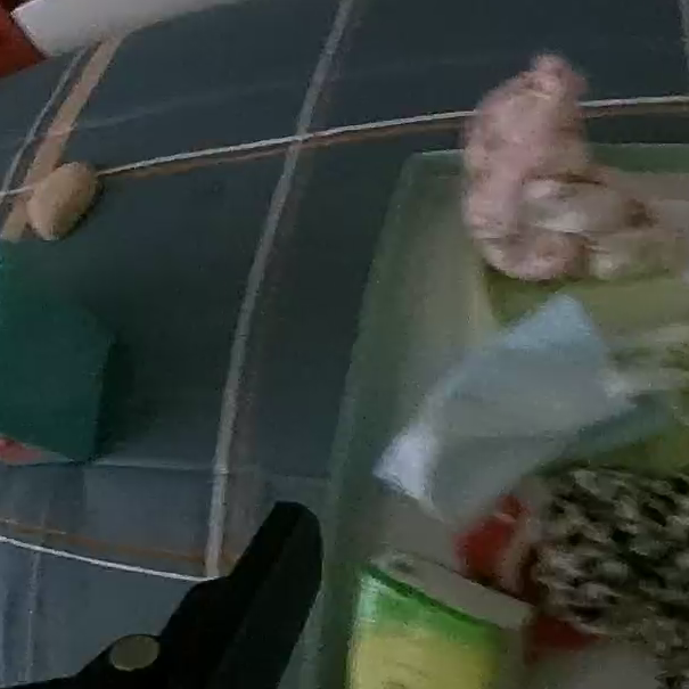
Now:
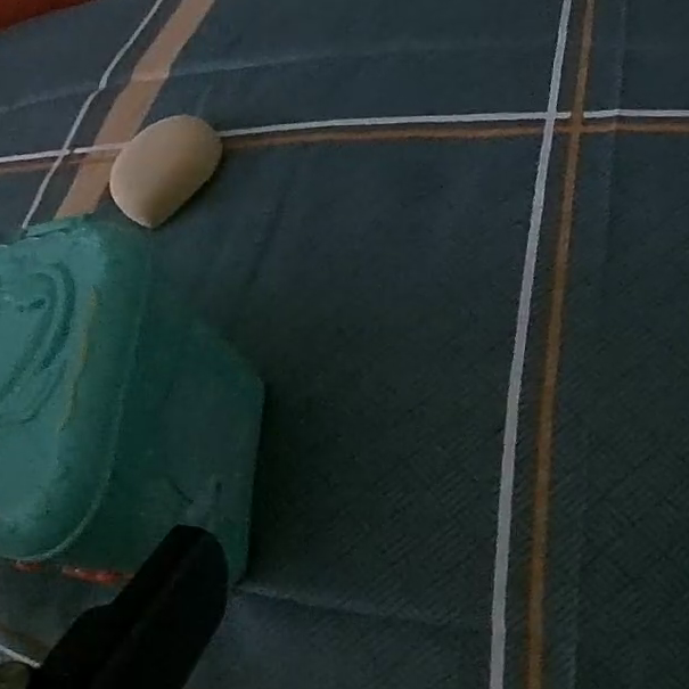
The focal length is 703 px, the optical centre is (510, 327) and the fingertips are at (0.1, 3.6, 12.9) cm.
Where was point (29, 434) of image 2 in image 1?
out of view
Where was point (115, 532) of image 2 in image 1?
out of view
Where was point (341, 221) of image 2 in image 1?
[163, 226]
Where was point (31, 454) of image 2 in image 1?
out of view
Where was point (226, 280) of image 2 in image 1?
[91, 271]
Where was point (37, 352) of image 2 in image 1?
out of view
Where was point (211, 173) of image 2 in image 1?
[91, 201]
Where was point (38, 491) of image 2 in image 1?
out of view
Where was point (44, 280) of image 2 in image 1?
out of view
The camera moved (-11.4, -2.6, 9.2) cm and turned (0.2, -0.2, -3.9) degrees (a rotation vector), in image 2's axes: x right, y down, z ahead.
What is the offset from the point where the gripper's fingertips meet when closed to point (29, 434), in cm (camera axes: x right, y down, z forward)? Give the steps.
Match in image 1: out of view, so can't triangulate
Estimated depth ≈ 11.9 cm
Right of the camera ≈ -9.9 cm
Down from the camera ≈ 2.2 cm
From the fingertips = (right, down, depth) − fingertips = (-9.9, 2.2, 11.9) − (0.1, 3.6, 12.9) = (-10.0, -1.4, -1.0) cm
Between the fingers? no
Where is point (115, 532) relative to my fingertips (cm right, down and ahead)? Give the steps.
Match in image 1: out of view, so can't triangulate
Estimated depth ≈ 12.9 cm
Right of the camera ≈ -8.5 cm
Down from the camera ≈ 4.4 cm
From the fingertips = (right, down, depth) − fingertips = (-8.5, 4.4, 12.9) − (0.1, 3.6, 12.9) = (-8.6, 0.8, 0.0) cm
Between the fingers? no
